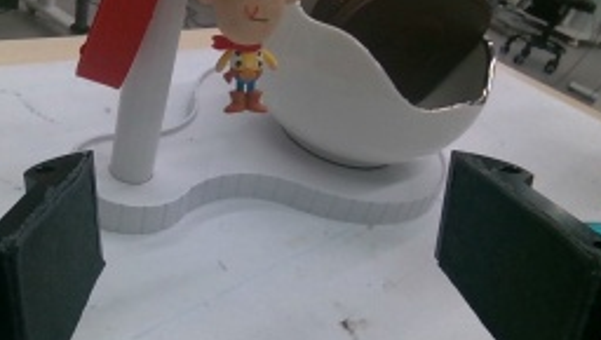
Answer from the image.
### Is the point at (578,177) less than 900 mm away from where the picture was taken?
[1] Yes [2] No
[1]

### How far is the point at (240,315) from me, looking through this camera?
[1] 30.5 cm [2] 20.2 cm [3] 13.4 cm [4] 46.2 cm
[2]

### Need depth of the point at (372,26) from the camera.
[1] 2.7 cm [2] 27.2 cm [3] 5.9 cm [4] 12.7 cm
[2]

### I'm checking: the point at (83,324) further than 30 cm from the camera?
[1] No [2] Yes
[1]

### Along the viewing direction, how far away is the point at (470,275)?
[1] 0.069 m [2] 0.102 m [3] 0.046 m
[2]

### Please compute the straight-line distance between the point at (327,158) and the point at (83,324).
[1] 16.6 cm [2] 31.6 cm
[1]

